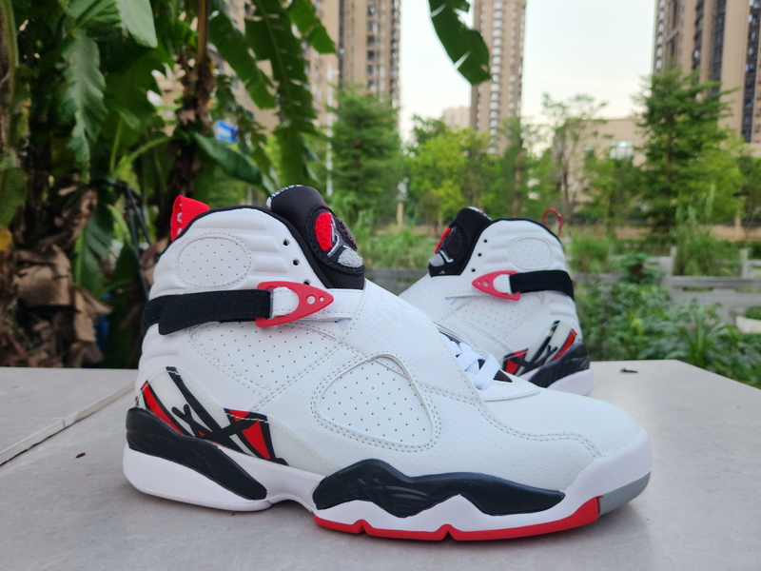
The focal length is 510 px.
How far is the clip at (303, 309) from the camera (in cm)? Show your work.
Opposite edges: (255, 322), (333, 298)
Physical span: about 4.2 cm
Span in pixels = sqrt((333 - 255)^2 + (322 - 298)^2) = 82 px
Depth = focal length * physical span / span in pixels = 510 * 4.2 / 82 = 26.1 cm
